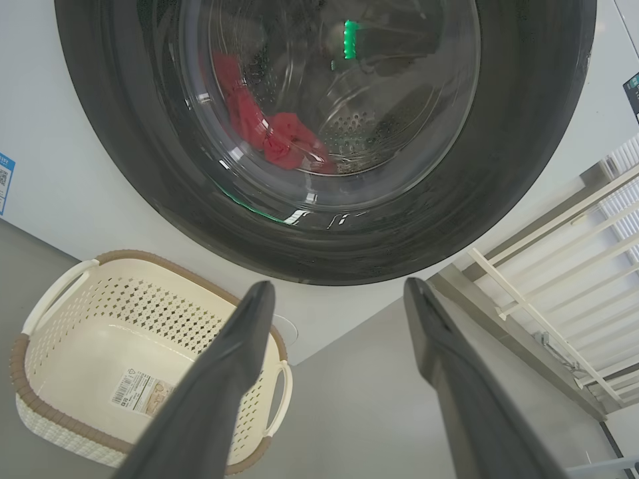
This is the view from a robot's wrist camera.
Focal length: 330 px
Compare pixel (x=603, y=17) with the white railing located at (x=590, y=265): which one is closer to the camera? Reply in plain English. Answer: Between pixel (x=603, y=17) and the white railing located at (x=590, y=265), the one that comes first in depth is pixel (x=603, y=17).
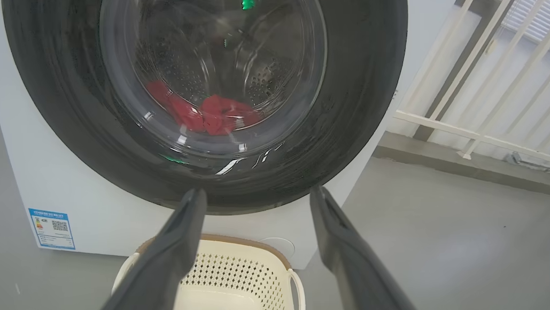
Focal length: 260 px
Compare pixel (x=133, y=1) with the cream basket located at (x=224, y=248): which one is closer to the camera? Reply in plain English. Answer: Between pixel (x=133, y=1) and the cream basket located at (x=224, y=248), the one that comes first in depth is pixel (x=133, y=1).
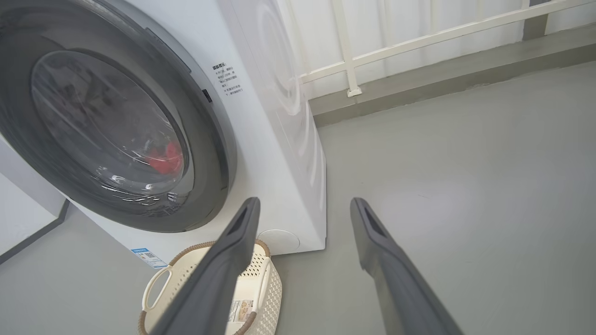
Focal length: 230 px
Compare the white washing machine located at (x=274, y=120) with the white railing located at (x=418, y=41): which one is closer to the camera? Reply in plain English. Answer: Between the white washing machine located at (x=274, y=120) and the white railing located at (x=418, y=41), the one that comes first in depth is the white washing machine.
